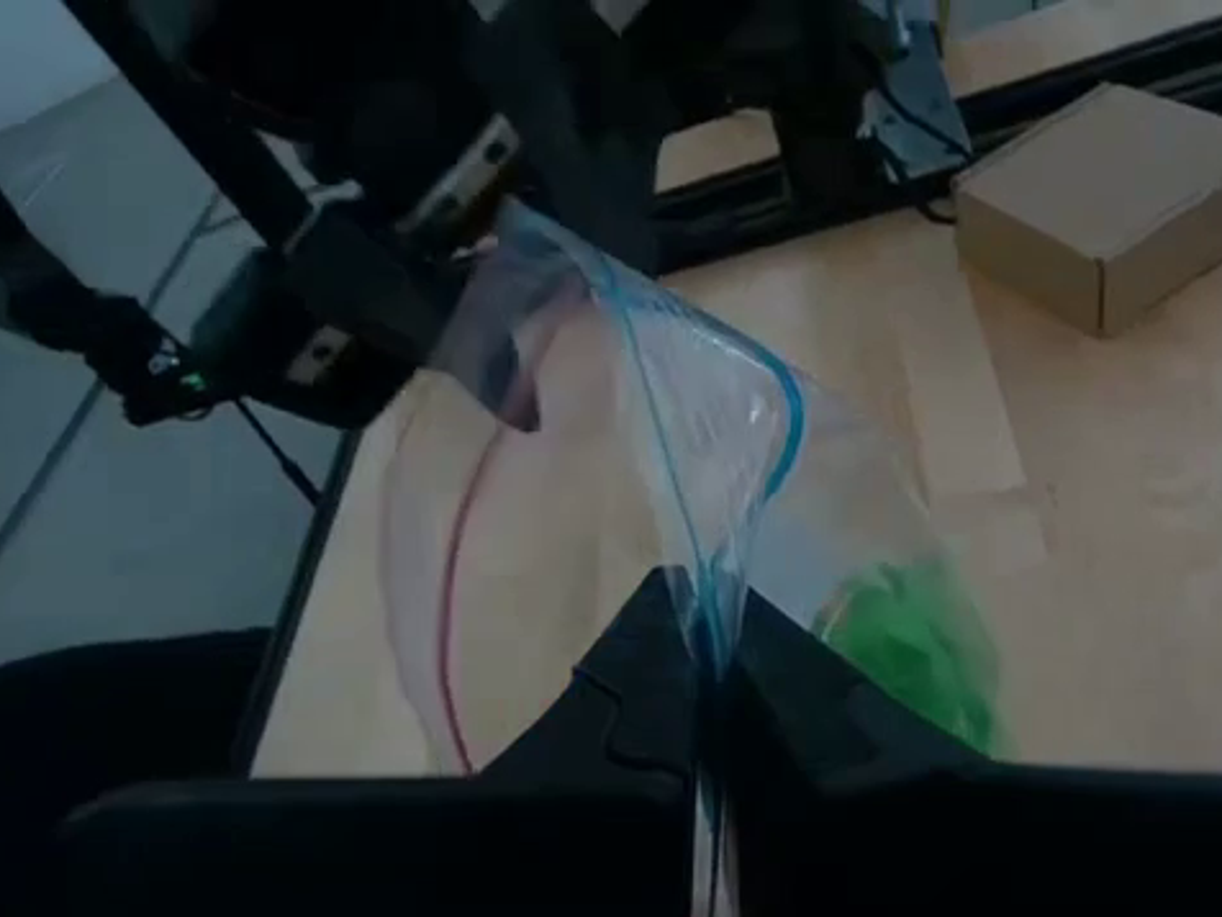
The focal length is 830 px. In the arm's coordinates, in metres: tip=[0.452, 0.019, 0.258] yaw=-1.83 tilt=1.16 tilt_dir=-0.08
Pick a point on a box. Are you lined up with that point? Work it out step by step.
Box: pixel (1128, 191)
Going straight down, the gripper lands: below the image
Gap right in the image: about 0.183 m
Gap up in the image: about 0.307 m
Image right, in the arm's axes = (cos(yaw), sin(yaw)) = (cos(-1.83), sin(-1.83)) = (-0.256, -0.967)
Image up, in the arm's axes = (-sin(yaw), cos(yaw)) = (0.967, -0.256)
Move = gap right * image right + gap up * image up = 0.183 * (-0.256, -0.967) + 0.307 * (0.967, -0.256) = (0.250, -0.256) m
New position = tip + move = (0.452, 0.019) + (0.250, -0.256) = (0.702, -0.237) m
Distance to move = sqrt(0.250^2 + (-0.256)^2) = 0.358 m
Lined up (within 0.02 m)? 0.358 >= 0.02, so no
